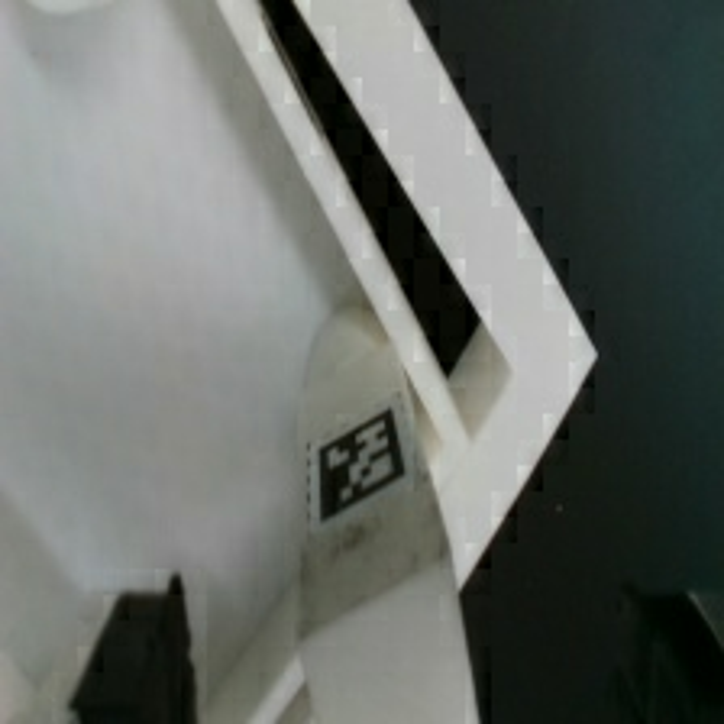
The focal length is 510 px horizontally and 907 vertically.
<question>Farther one, the slab seen at (x=130, y=357) or the spot at pixel (x=635, y=476)? Tell me briefly.</question>
<answer>The spot at pixel (x=635, y=476), by depth.</answer>
<question>Camera distance of the spot at pixel (x=347, y=589) (m)? Tell me briefly.</question>
<answer>Maybe 0.099 metres.</answer>
<question>Depth to the tagged leg seen at (x=357, y=460), please. Answer in m. Tell me briefly.</question>
<answer>Approximately 0.122 metres.</answer>
<question>distance between the slab seen at (x=130, y=357) and the tagged leg seen at (x=357, y=460) (m)? Tell me briefly.</question>
<answer>The distance is about 0.095 metres.</answer>
<question>Tell me the distance from the camera to the spot at pixel (x=198, y=434). Answer in m. Tell me briefly.</question>
<answer>I'd say 0.183 metres.</answer>
<question>Where along the depth axis is the spot at pixel (x=247, y=302), counting from the camera (m)? Tell me briefly.</question>
<answer>Maybe 0.174 metres.</answer>
<question>How far are the spot at pixel (x=347, y=589) and the spot at pixel (x=635, y=476) from each other (m)? Tell me briefly.</question>
<answer>Straight line: 0.159 metres.</answer>
